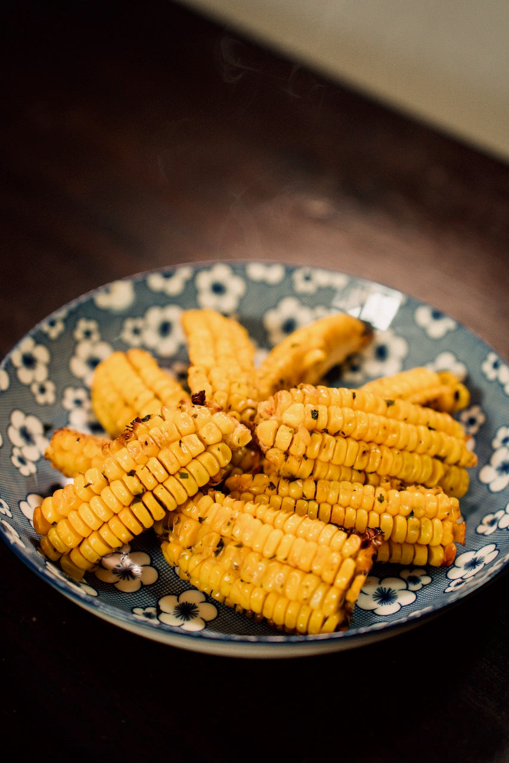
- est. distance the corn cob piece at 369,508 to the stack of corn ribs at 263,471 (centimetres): 4.2
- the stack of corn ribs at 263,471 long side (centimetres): 15.0
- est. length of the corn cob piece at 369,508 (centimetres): 8.8
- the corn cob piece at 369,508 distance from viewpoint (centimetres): 34.0
